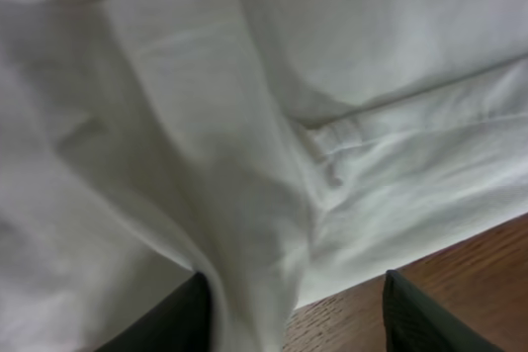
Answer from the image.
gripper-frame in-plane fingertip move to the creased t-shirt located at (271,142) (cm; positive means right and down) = -1, -3
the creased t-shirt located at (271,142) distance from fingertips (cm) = 5
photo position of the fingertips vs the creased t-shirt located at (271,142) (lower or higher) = lower
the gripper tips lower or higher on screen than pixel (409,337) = higher
